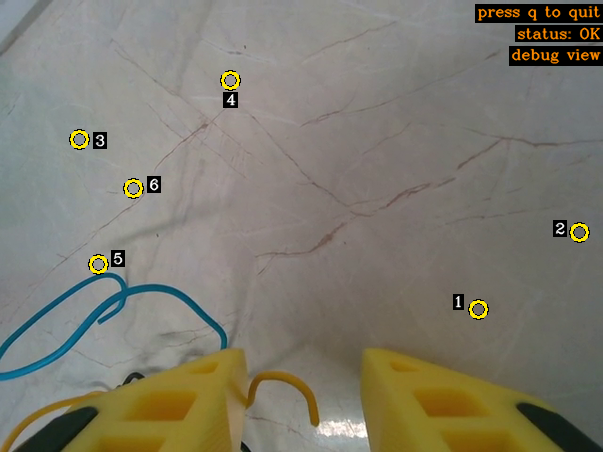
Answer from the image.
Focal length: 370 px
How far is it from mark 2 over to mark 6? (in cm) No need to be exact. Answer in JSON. {"value_cm": 13}
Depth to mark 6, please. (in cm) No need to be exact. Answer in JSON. {"value_cm": 13}
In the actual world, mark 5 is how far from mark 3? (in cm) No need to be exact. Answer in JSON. {"value_cm": 5}
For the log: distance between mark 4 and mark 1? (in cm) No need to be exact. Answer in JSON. {"value_cm": 9}
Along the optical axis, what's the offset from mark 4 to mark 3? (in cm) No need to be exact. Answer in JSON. {"value_cm": 4}
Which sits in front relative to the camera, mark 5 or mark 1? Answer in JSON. {"value": "mark 1"}
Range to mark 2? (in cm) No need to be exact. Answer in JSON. {"value_cm": 7}
